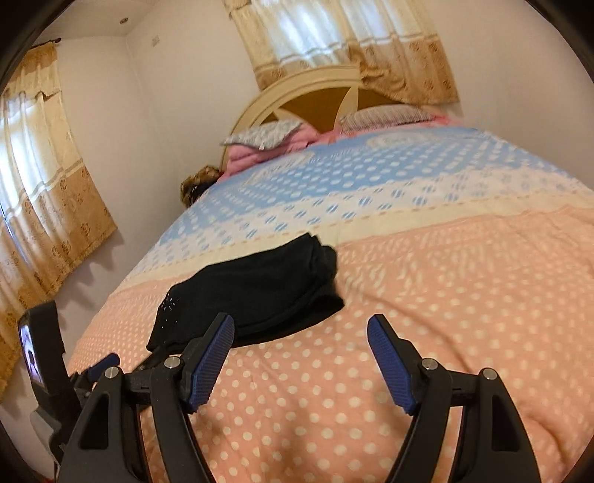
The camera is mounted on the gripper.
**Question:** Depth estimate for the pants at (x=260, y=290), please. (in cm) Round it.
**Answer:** approximately 32 cm

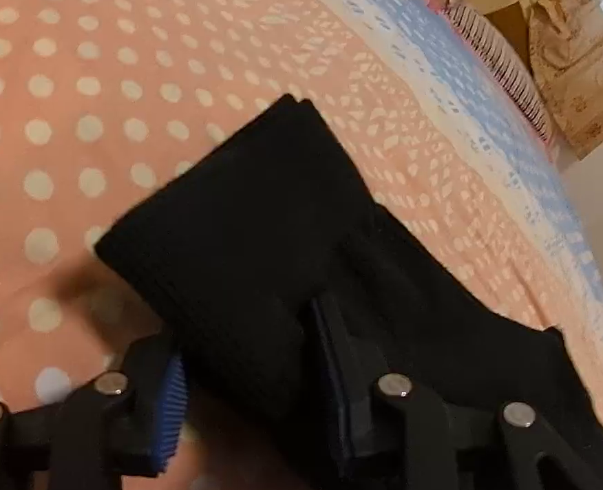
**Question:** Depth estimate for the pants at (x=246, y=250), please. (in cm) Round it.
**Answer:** approximately 12 cm

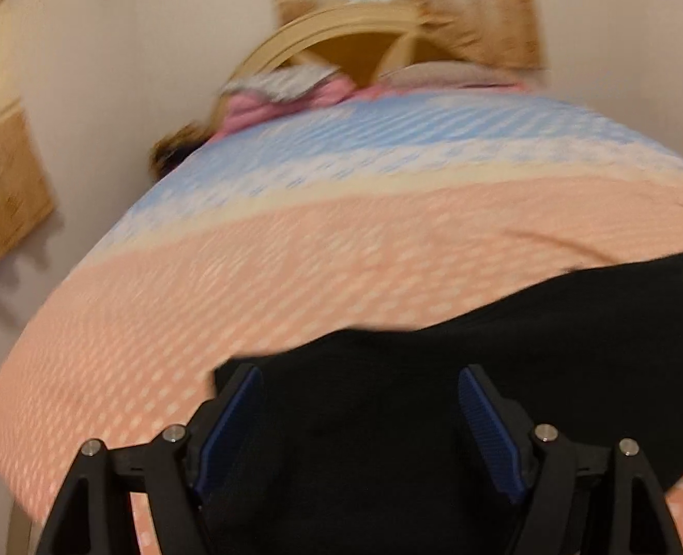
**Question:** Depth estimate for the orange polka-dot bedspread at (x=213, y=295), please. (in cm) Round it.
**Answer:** approximately 29 cm

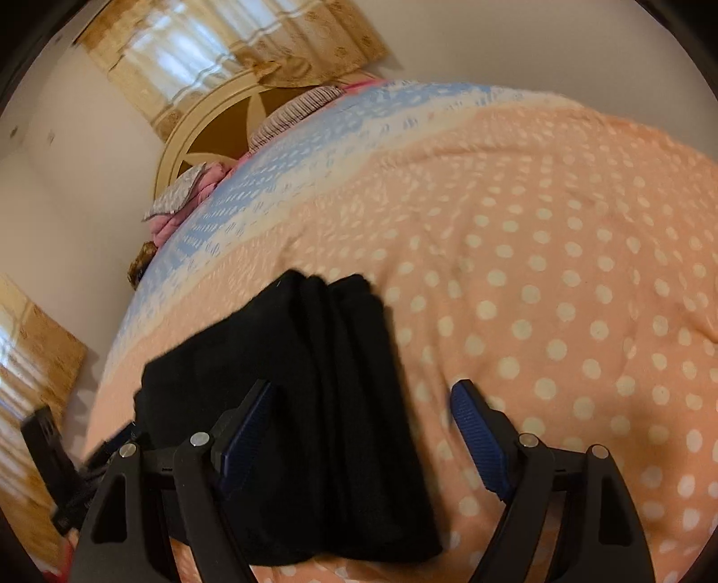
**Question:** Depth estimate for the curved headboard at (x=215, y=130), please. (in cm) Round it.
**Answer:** approximately 127 cm

